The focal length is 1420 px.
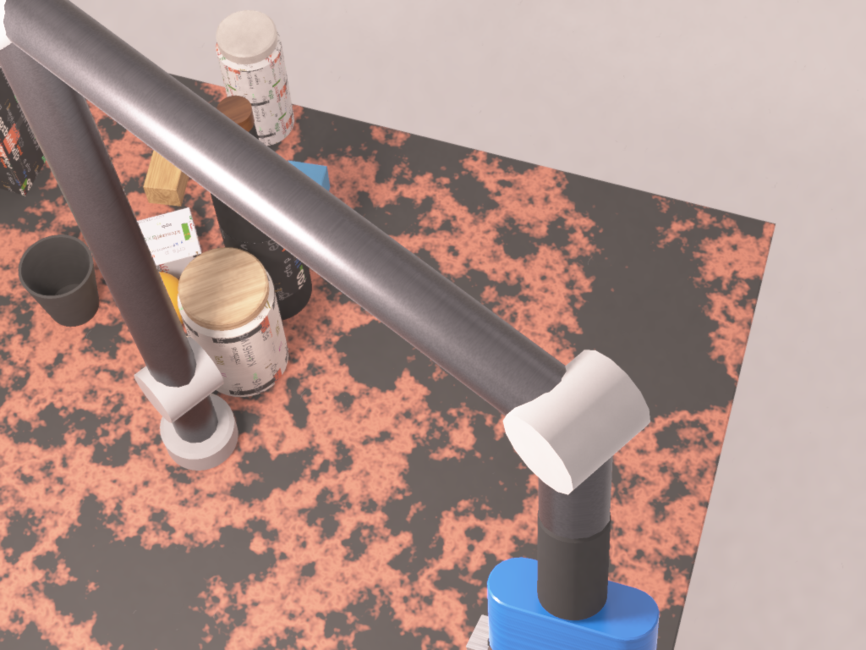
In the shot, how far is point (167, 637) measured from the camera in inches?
50.66

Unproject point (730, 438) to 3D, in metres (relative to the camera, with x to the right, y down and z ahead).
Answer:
(0.461, 0.176, 2.204)

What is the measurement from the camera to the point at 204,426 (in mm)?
1319

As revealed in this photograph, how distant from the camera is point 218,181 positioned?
2.668 ft

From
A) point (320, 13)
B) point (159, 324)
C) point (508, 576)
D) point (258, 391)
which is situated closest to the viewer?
point (508, 576)

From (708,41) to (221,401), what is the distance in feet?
5.01

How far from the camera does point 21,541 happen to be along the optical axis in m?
1.33

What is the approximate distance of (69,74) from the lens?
0.84 m

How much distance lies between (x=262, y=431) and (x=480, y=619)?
50.9 cm

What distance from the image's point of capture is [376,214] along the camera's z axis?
1502 mm

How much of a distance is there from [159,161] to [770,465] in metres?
1.13

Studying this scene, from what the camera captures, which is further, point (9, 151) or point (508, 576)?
point (9, 151)

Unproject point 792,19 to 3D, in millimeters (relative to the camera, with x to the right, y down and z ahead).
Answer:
(659, -560, 2603)

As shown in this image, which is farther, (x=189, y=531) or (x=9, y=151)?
(x=9, y=151)

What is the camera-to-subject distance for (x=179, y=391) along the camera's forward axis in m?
1.24

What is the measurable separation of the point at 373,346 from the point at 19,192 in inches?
16.73

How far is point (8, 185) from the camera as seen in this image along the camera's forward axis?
1513 mm

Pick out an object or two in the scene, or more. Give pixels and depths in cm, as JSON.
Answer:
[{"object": "cup", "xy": [61, 275], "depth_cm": 144.8}]
